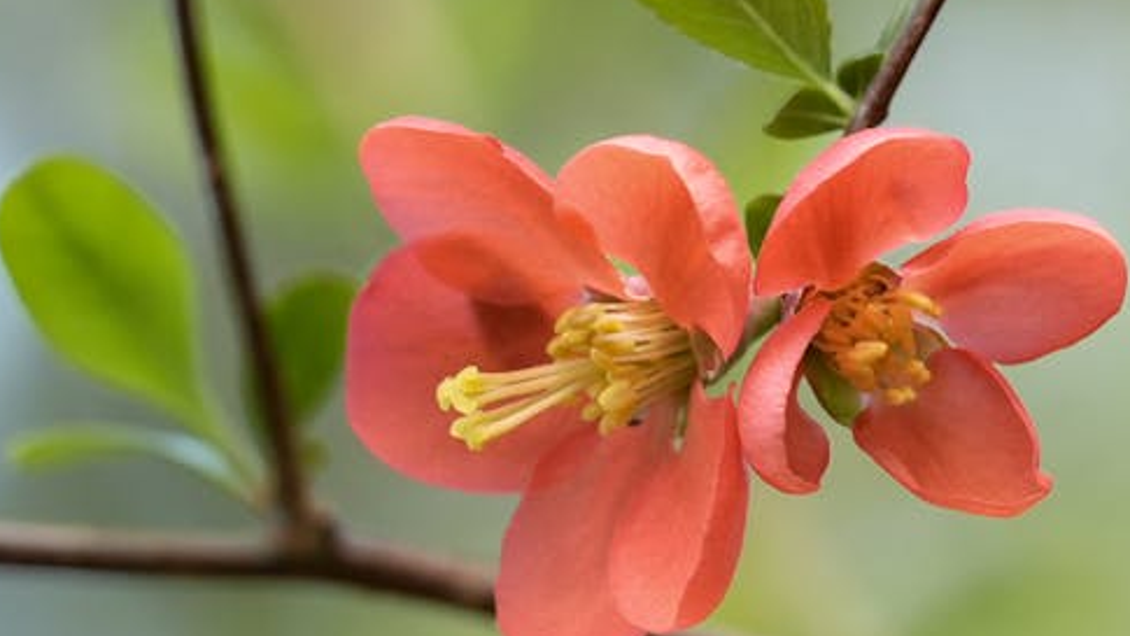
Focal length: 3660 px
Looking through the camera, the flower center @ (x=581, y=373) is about 0.322 m away.
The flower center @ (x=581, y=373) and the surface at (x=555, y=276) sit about 0.009 m from each other.
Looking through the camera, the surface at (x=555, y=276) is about 0.319 m away.
